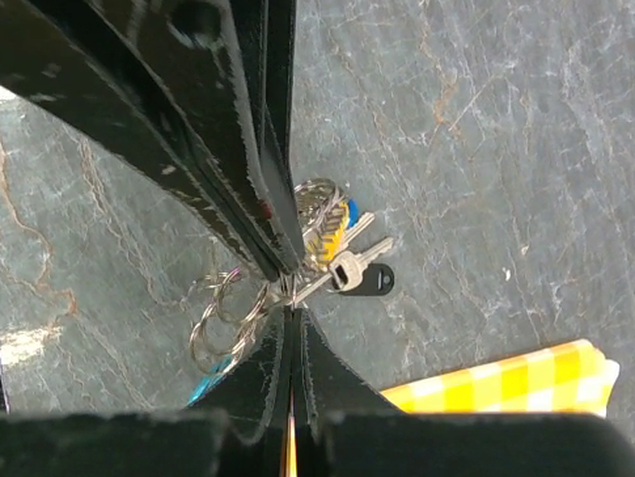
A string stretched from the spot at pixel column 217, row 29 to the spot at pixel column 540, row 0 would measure 40.9 cm.
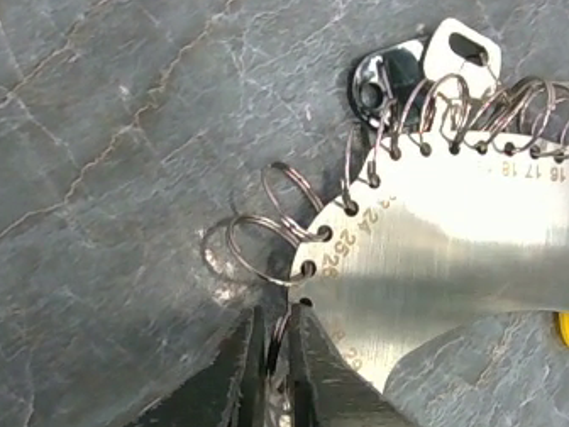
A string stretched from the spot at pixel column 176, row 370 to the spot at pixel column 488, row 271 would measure 8.9 cm.
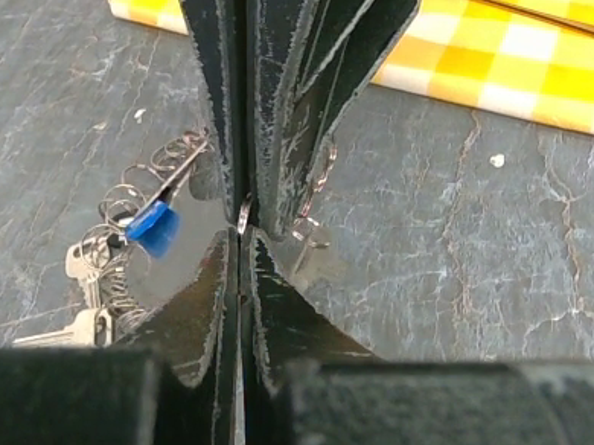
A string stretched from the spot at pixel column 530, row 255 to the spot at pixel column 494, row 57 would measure 11.3 cm.
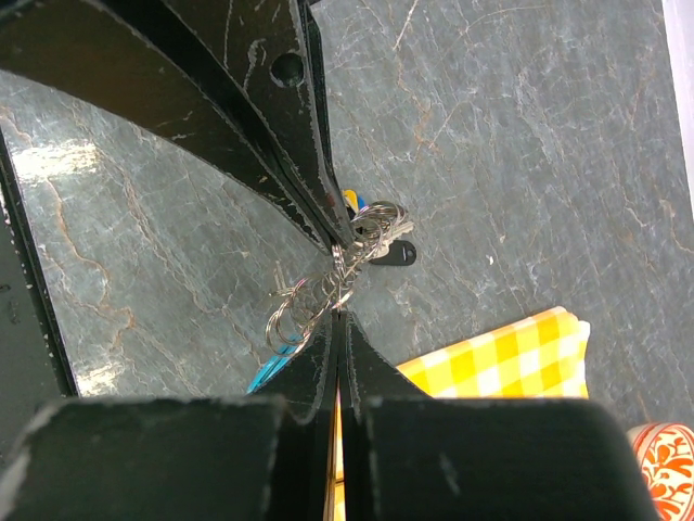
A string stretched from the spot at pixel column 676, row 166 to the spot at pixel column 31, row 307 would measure 68.4 cm.
